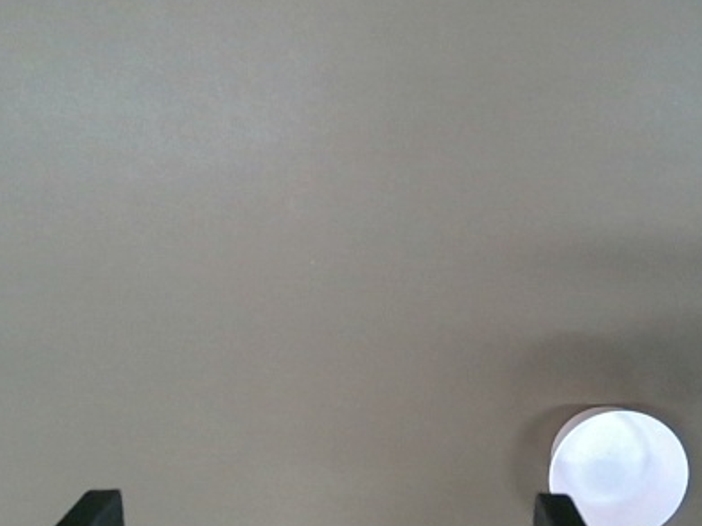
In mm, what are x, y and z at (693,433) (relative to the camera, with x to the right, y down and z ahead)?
(313, 155, 620)

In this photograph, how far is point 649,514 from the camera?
60.9cm

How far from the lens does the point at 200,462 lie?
0.65 m

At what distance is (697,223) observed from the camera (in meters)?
0.59

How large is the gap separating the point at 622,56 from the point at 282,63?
28.7cm

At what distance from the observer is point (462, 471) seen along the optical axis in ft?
2.09

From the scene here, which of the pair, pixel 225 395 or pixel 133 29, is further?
pixel 225 395

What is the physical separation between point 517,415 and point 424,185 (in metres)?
0.23

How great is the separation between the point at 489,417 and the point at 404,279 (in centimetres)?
14.9

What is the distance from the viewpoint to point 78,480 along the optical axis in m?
0.66

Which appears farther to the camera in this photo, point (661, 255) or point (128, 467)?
point (128, 467)

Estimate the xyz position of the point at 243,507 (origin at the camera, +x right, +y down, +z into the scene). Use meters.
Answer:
(-0.101, 0.230, 0.654)

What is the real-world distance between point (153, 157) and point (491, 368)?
35.3 centimetres

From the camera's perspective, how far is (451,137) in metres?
0.60

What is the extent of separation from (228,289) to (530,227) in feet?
0.89

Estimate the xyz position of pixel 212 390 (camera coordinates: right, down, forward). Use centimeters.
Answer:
(-12.6, 11.7, 64.0)

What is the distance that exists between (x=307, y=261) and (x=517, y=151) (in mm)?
206

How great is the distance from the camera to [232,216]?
61.7 centimetres

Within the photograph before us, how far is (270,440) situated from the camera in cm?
64.4

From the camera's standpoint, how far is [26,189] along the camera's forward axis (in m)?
0.62

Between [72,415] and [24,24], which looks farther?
[72,415]
